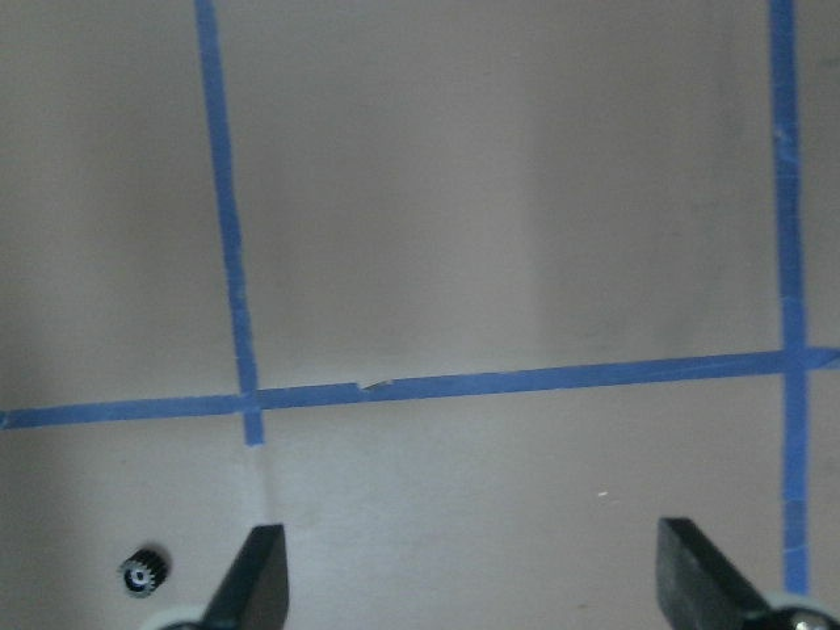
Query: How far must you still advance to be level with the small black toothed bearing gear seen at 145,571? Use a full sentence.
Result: Depth-wise, along the approach, the small black toothed bearing gear seen at 145,571 lies in front of the fingers by 6.3in.
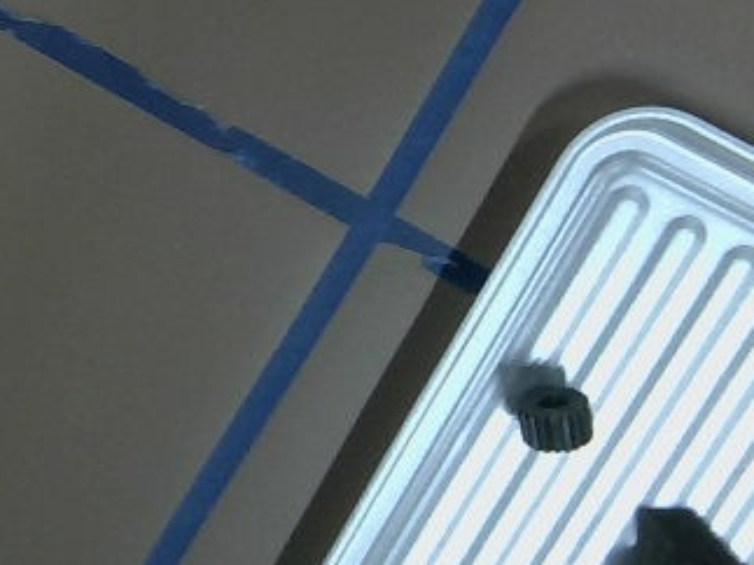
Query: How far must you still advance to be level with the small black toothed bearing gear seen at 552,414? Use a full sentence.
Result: Depth-wise, along the approach, the small black toothed bearing gear seen at 552,414 lies in front of the fingers by 6.1in.
